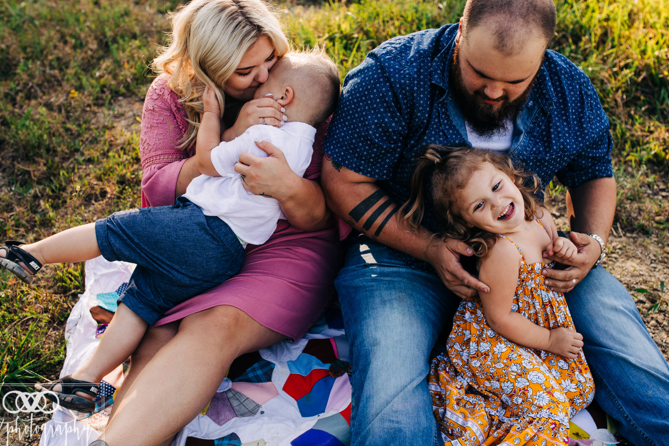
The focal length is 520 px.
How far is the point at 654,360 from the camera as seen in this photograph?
2290 millimetres

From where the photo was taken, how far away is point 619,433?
2.32m

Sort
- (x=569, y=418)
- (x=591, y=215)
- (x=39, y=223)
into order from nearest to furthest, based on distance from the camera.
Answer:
(x=569, y=418), (x=591, y=215), (x=39, y=223)

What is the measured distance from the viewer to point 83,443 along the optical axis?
241cm

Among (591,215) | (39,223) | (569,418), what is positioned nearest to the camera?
(569,418)

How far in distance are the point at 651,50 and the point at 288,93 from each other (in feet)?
9.82

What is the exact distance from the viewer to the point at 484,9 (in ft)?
7.10

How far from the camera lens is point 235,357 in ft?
7.88

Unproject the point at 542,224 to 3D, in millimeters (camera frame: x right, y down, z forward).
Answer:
(1020, 7, 2529)

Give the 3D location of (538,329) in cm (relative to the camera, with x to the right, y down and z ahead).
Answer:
(91, 47, 232)

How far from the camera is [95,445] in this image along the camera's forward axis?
1.99m

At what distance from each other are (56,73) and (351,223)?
130 inches

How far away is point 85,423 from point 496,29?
8.36 ft

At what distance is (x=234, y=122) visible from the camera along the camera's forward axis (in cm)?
283

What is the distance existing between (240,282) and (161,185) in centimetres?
65

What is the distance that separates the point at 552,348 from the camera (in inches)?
91.9

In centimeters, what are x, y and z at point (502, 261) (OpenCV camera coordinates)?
(74, 17, 228)

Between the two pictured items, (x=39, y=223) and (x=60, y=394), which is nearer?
(x=60, y=394)

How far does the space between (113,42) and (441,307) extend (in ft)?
13.0

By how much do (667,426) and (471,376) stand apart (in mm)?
791

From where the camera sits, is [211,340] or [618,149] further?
[618,149]

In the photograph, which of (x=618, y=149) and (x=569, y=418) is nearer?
(x=569, y=418)

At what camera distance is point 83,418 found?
254 centimetres
